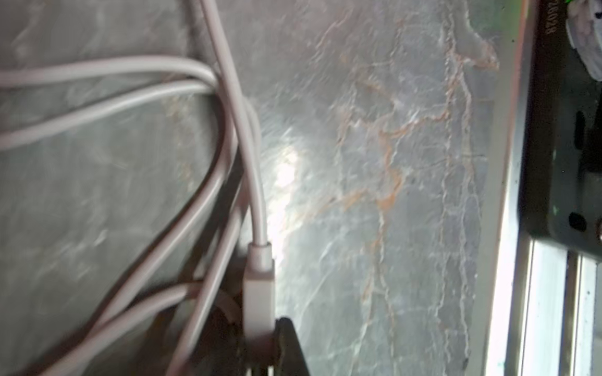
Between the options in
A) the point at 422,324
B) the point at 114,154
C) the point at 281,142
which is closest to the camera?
the point at 114,154

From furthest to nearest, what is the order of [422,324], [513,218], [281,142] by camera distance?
1. [513,218]
2. [422,324]
3. [281,142]

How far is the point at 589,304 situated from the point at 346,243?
121mm

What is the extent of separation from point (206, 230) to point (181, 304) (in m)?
0.02

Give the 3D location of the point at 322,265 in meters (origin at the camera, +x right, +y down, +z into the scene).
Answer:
(0.006, 0.023, 0.119)

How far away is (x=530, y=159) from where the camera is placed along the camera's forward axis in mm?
159

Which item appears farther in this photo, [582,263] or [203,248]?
[582,263]

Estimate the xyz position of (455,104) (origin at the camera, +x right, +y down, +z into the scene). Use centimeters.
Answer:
(6.0, -3.2, 14.5)

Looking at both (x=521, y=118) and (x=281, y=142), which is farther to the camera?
(x=521, y=118)

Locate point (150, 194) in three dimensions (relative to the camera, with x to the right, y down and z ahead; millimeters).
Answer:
(-42, 2, 95)

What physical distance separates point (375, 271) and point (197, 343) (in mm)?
62

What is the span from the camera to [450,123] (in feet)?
0.47

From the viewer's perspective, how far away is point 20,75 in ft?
0.26

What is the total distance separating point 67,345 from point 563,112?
0.628ft

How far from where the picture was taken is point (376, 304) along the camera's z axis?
0.13 meters

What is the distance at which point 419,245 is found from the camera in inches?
5.39

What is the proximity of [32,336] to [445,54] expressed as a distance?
161 millimetres

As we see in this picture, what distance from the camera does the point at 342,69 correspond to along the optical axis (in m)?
0.12

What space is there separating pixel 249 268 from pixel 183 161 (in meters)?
0.03

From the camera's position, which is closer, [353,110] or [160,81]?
[160,81]

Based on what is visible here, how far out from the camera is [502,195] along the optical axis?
15.5 centimetres

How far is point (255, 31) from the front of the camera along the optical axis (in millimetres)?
108

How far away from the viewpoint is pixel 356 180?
125 mm
